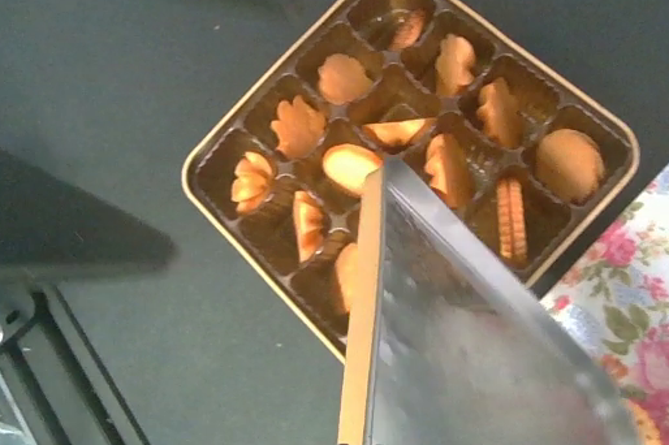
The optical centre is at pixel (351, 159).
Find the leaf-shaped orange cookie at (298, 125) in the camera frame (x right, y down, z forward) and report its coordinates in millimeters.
-31, -20, 332
